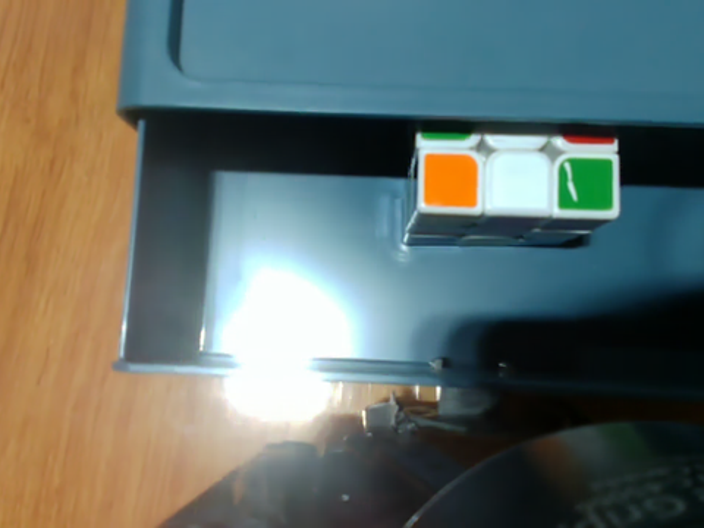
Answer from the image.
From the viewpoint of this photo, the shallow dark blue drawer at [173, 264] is 21.3 cm away.
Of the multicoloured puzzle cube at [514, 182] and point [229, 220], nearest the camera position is the multicoloured puzzle cube at [514, 182].
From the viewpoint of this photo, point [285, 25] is 18.0 cm away.
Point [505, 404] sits 22.5 cm from the camera.
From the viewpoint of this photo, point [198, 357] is 23.6 cm away.
